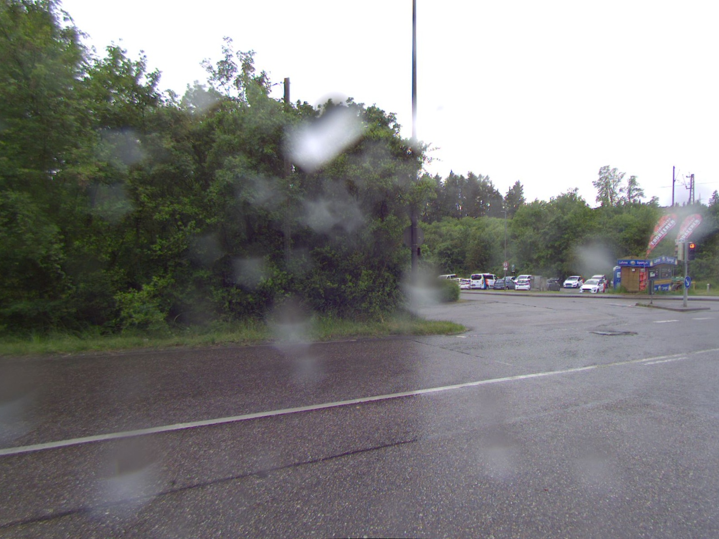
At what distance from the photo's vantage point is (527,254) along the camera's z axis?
68.8 metres

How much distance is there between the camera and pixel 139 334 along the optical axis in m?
8.82

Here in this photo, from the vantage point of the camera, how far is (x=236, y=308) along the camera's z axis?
34.5 feet

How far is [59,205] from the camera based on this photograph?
8.62 meters

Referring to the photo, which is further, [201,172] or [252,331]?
[201,172]

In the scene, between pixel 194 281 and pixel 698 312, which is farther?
pixel 698 312

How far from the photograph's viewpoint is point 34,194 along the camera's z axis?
8.78 metres

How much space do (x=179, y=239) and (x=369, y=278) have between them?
4.52m

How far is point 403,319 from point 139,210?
6363mm

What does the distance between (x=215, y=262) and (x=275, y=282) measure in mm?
1558

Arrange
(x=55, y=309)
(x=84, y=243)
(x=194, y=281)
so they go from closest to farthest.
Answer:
(x=84, y=243), (x=55, y=309), (x=194, y=281)

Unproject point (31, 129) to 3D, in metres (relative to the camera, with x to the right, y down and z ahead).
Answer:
(-6.03, -2.48, 8.44)

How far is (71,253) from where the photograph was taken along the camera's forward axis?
8.85m

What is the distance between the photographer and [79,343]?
766cm

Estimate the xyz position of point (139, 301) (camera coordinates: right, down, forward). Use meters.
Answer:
(-4.46, 0.63, 9.20)

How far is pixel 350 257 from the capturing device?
37.6 ft

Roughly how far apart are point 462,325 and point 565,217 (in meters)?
57.8

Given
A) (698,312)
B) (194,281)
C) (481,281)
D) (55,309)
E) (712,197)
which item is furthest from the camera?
(712,197)

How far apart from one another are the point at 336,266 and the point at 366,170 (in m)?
2.51

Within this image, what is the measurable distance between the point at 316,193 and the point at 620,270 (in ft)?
105

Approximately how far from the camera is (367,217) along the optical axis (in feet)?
39.5

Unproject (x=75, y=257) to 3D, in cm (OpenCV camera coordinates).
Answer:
(-550, -23, 884)
